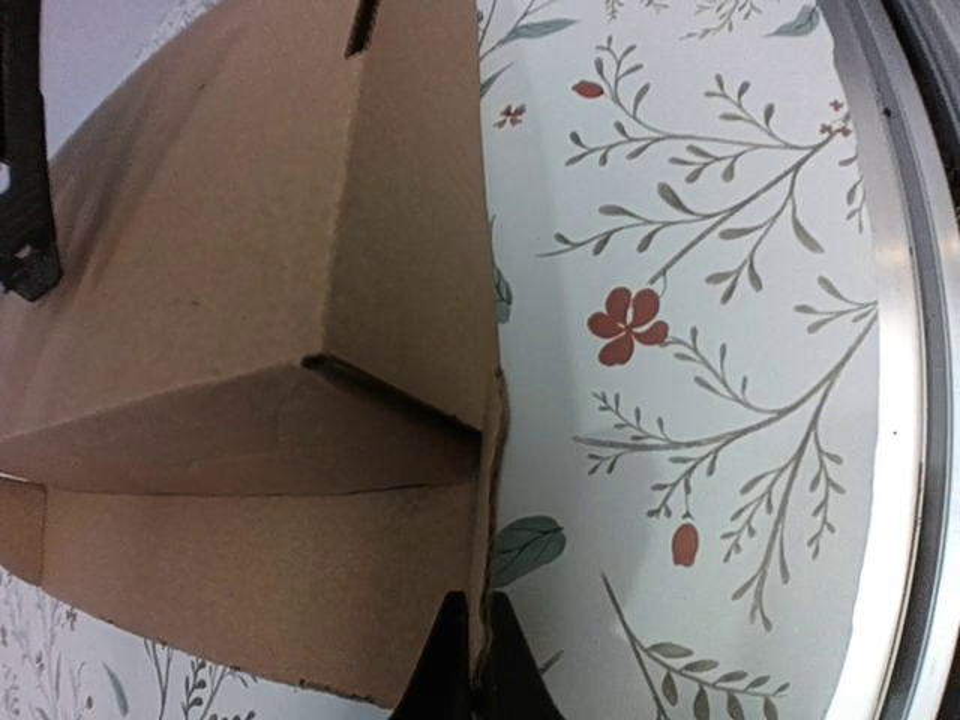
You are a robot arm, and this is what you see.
Prompt: Along the viewing direction, how far away is the box at (x=255, y=401)?
A) 0.038 m
B) 0.077 m
C) 0.156 m
D) 0.019 m
Response: B

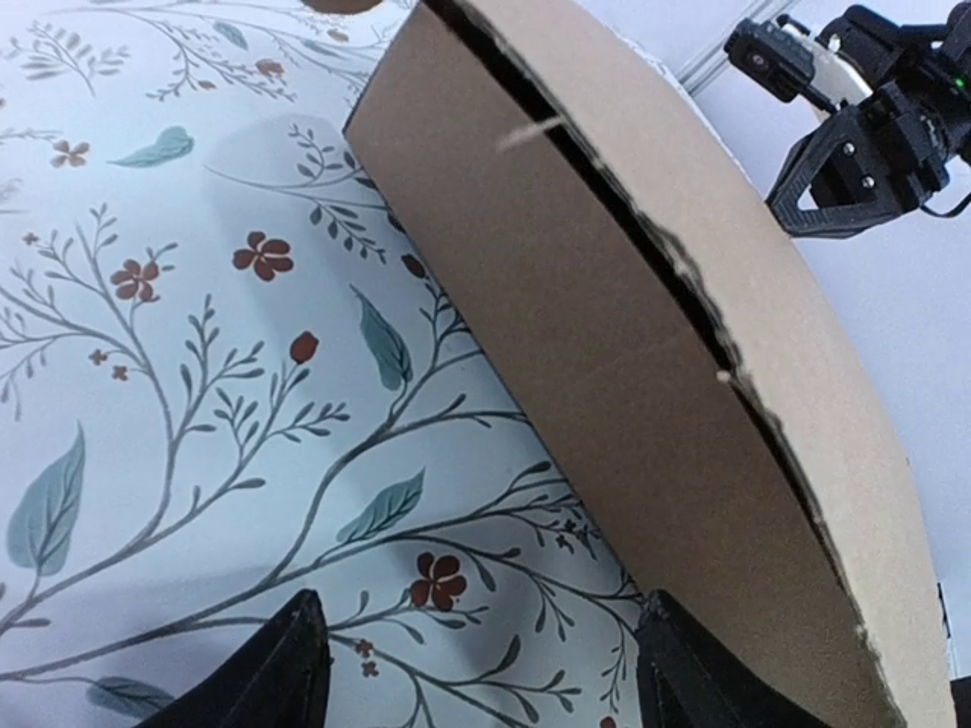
Prompt: Along the viewing direction, how far away is the paper box at (x=665, y=340)?
A) 0.023 m
B) 0.011 m
C) 0.049 m
D) 0.103 m
Response: D

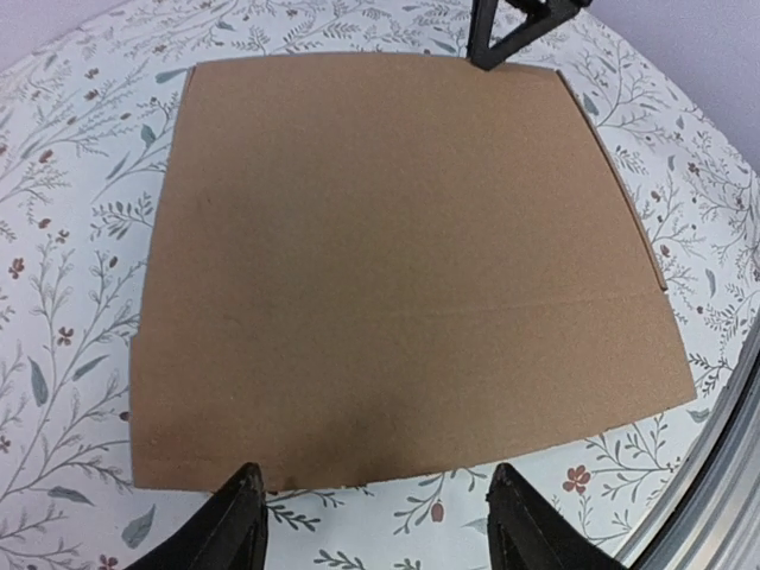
Prompt: Along the viewing direction, how far away is the box at (x=405, y=282)?
A) 0.314 m
B) 1.139 m
C) 0.165 m
D) 0.599 m
Response: C

